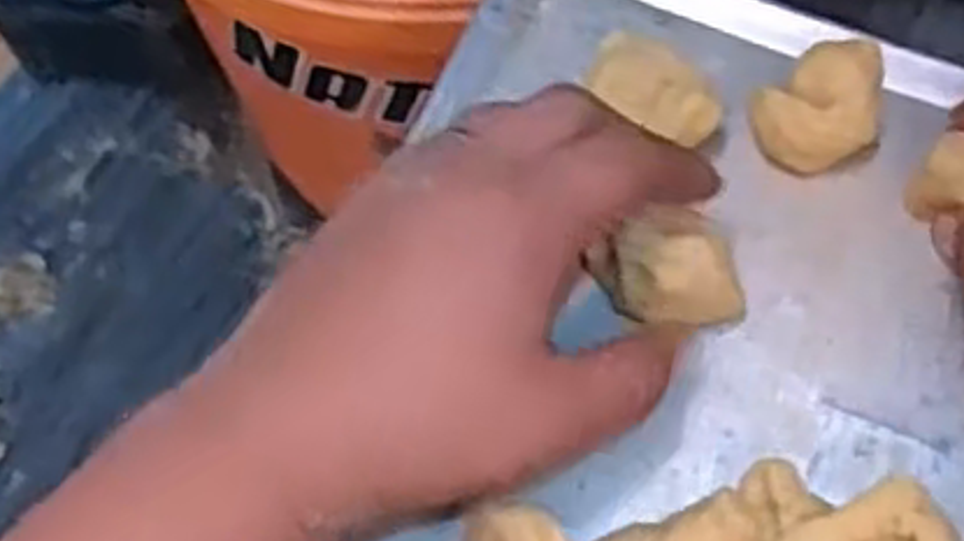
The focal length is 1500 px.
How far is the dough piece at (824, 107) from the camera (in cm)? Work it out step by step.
Edge pixels: (816, 43), (816, 176)
Real span ≈ 3.9 cm
Span in the image = 176 - 43 = 133 px
Distance = focal length · real span / span in the image = 1500 · 3.9 / 133 = 44.0 cm
